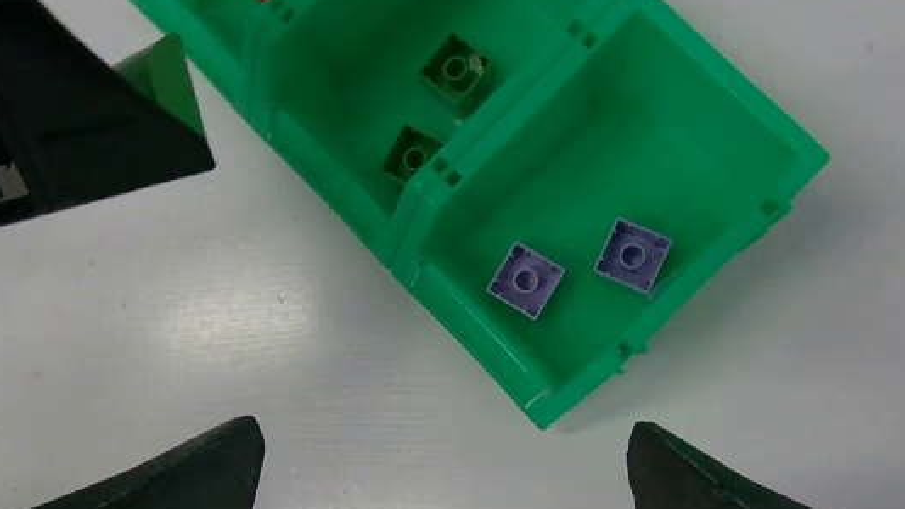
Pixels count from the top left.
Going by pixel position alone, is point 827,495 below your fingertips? Yes
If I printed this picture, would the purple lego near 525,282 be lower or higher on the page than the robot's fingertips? Higher
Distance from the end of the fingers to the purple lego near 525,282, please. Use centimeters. Approx. 22.6 centimeters
